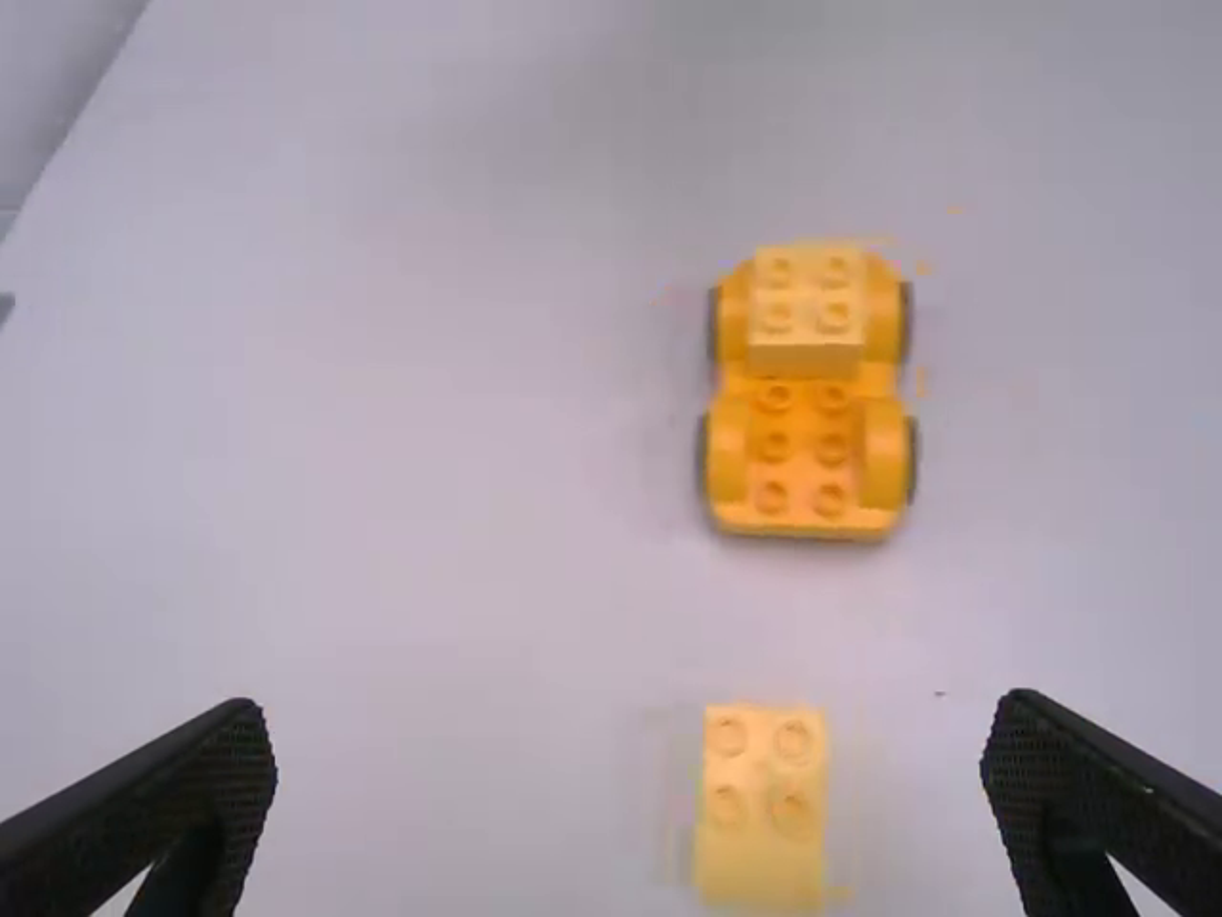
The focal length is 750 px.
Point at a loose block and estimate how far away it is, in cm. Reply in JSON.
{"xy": [760, 805], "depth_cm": 18.1}
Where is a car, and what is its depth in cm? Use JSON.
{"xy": [808, 409], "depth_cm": 22.3}
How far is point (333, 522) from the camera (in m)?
0.264
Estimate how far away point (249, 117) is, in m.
0.376
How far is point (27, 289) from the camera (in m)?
0.353
